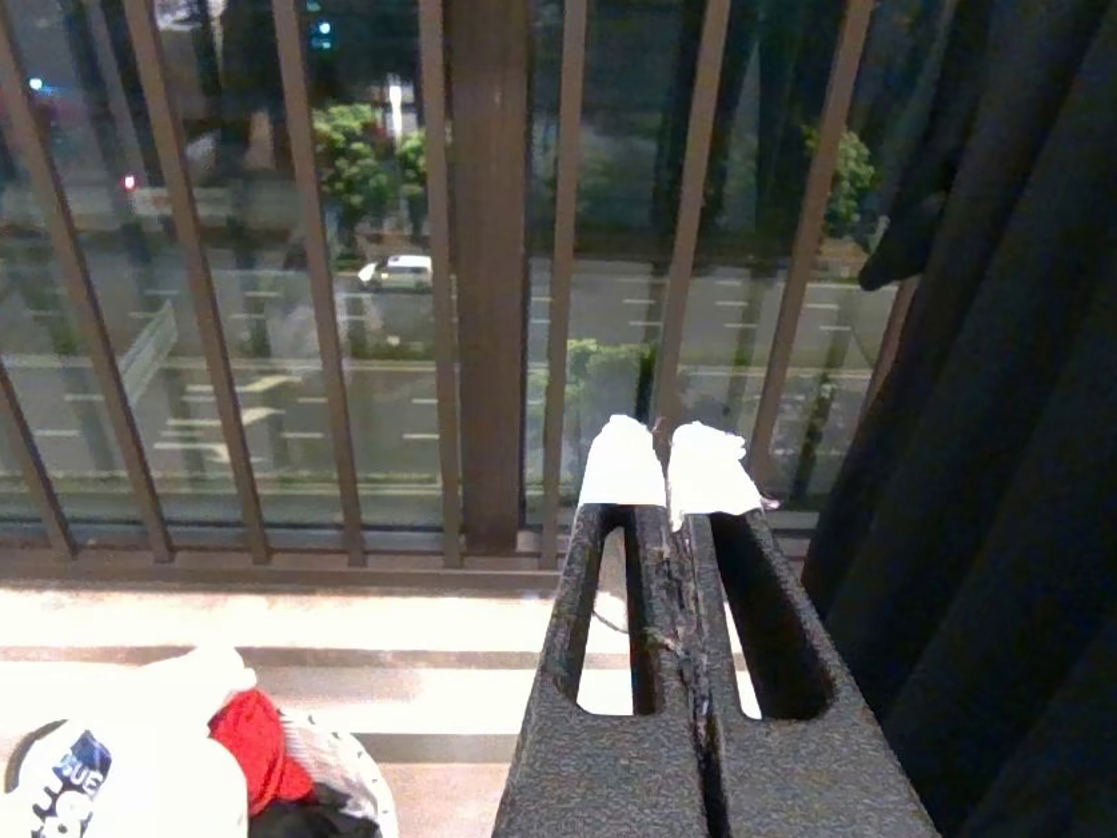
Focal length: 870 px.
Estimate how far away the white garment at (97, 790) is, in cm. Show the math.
Physical size: about 22.1 cm
Endpoints: (16, 787), (245, 796)
Size in the image = sqrt((245 - 16)^2 + (796 - 787)^2) = 229 px
Distance = focal length * physical size / size in the image = 870 * 22.1 / 229 = 84.0 cm
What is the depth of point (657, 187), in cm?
87.7
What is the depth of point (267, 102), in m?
0.812
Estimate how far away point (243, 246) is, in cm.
91.0
